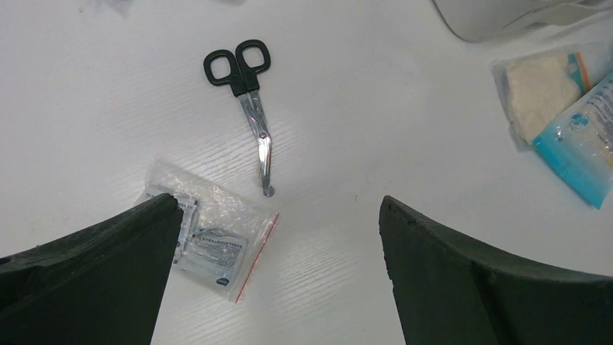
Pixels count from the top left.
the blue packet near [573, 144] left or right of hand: Right.
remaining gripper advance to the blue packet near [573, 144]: 13.9 cm.
